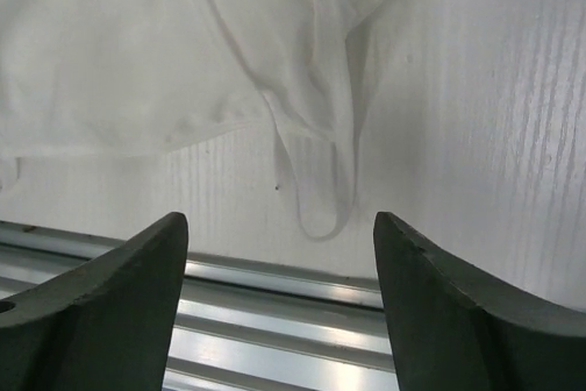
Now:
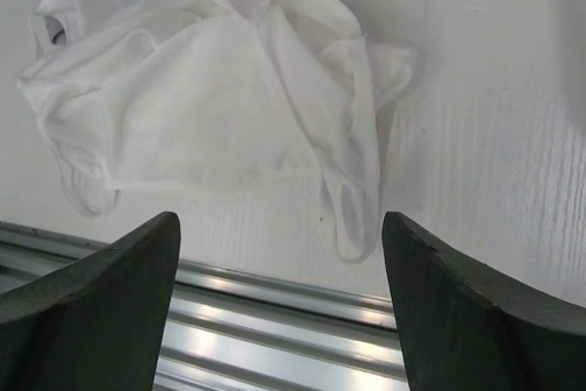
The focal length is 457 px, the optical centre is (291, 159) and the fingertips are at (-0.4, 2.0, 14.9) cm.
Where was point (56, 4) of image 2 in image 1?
out of view
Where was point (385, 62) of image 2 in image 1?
out of view
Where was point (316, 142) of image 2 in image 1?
[264, 82]
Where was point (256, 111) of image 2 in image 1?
[177, 42]
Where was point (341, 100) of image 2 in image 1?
[294, 20]
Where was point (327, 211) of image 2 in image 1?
[286, 176]
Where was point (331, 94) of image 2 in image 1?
[281, 12]
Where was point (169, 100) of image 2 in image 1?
[54, 33]
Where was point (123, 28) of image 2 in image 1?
out of view
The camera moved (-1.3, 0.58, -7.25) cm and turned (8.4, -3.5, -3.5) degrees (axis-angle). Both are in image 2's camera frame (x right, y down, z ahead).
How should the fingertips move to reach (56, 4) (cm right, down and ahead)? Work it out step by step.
Same point in image 1: out of view, so can't triangulate
Estimated depth: about 29.2 cm
Right of the camera: about -15.2 cm
Down from the camera: about -10.1 cm
Offset = (right, down, depth) - fingertips = (-15.2, -10.1, 29.2) - (-0.4, 2.0, 14.9) = (-14.8, -12.1, 14.3) cm
Between the fingers? no
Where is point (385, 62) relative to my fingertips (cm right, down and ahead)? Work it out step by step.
Same point in image 1: out of view, so can't triangulate
Estimated depth: about 26.3 cm
Right of the camera = (x - centre x) * depth / focal length = (385 - 291) * 26.3 / 457 = 5.4 cm
Down from the camera = (y - centre y) * depth / focal length = (62 - 159) * 26.3 / 457 = -5.6 cm
Offset = (right, down, depth) - fingertips = (5.4, -5.6, 26.3) - (-0.4, 2.0, 14.9) = (5.8, -7.6, 11.4) cm
Between the fingers? no
